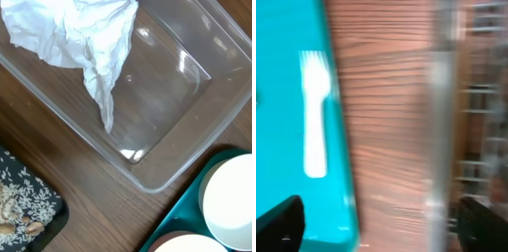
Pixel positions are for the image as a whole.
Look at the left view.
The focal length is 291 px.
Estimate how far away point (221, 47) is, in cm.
32.1
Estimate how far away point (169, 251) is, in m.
0.359
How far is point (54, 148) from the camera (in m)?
0.368
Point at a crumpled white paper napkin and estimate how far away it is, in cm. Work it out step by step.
Location: (72, 23)
Opposite edges: (10, 39), (125, 59)
Size in the image = sqrt((125 - 10)**2 + (59 - 39)**2) = 117 px
Physical size ~ 13.5 cm
Depth = focal length * physical size / size in the image = 291 * 13.5 / 117 = 33.6 cm
